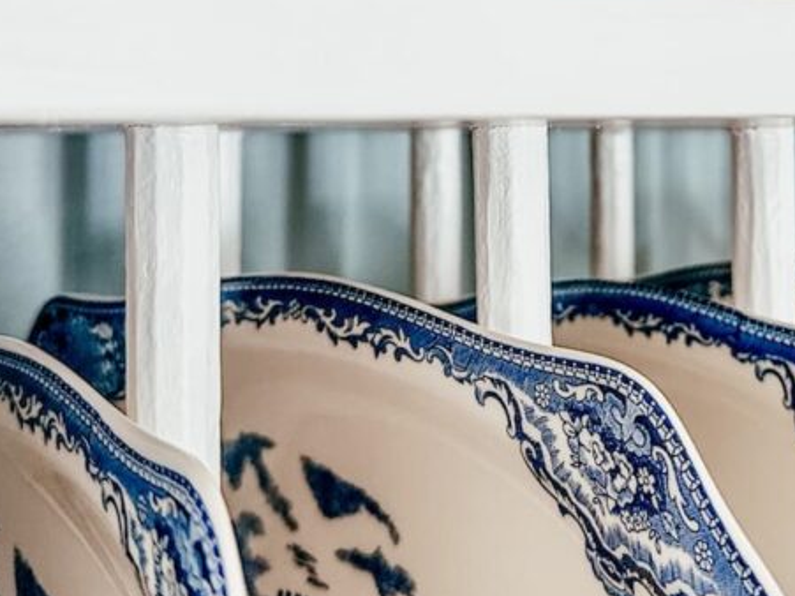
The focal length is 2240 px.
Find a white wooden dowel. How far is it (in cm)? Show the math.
Position in the image: (171, 286)
Opposite edges: (168, 126), (182, 448)
Size in the image = sqrt((182 - 168)^2 + (448 - 126)^2) = 322 px
Physical size: about 7.6 cm
Depth = focal length * physical size / size in the image = 2240 * 7.6 / 322 = 52.9 cm
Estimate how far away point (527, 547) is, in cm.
58.7
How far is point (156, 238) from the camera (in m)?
0.532
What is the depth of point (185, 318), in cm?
53.2
